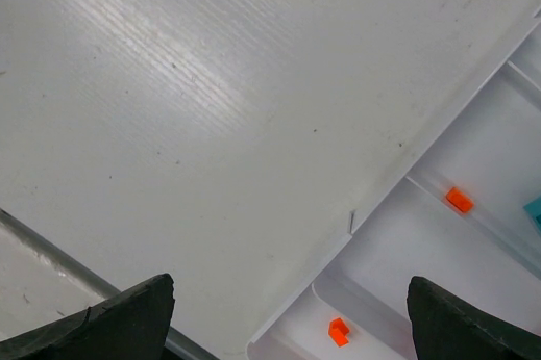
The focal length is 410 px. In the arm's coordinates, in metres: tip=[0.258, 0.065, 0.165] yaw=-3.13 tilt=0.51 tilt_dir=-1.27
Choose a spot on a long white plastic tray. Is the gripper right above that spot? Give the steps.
Long white plastic tray: pixel (530, 134)
Going straight down, the gripper lands at: (333, 177)
Offset right in the picture ≈ 0.122 m
Offset up in the picture ≈ 0.034 m
Picture right, in the arm's axes = (cos(yaw), sin(yaw)) = (cos(-3.13), sin(-3.13)) = (-1.000, -0.012)
Picture up, in the arm's axes = (-sin(yaw), cos(yaw)) = (0.012, -1.000)
Move = offset right × picture right + offset up × picture up = 0.122 × (-1.000, -0.012) + 0.034 × (0.012, -1.000) = (-0.122, -0.035) m
Target = tip + move = (0.258, 0.065) + (-0.122, -0.035) = (0.136, 0.030) m
Distance to move = √((-0.122)² + (-0.035)²) = 0.127 m
Lined up (within 0.02 m)? 0.127 ≥ 0.02, so no
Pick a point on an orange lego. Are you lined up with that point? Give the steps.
Orange lego: pixel (456, 197)
Going straight down, the gripper lands at: (333, 177)
Offset right in the picture ≈ 0.082 m
Offset up in the picture ≈ -0.007 m
Picture right, in the arm's axes = (cos(yaw), sin(yaw)) = (cos(-3.13), sin(-3.13)) = (-1.000, -0.012)
Picture up, in the arm's axes = (-sin(yaw), cos(yaw)) = (0.012, -1.000)
Move = offset right × picture right + offset up × picture up = 0.082 × (-1.000, -0.012) + (-0.007) × (0.012, -1.000) = (-0.082, 0.006) m
Target = tip + move = (0.258, 0.065) + (-0.082, 0.006) = (0.176, 0.071) m
Distance to move = √((-0.082)² + 0.006²) = 0.082 m
Lined up (within 0.02 m)? 0.082 ≥ 0.02, so no
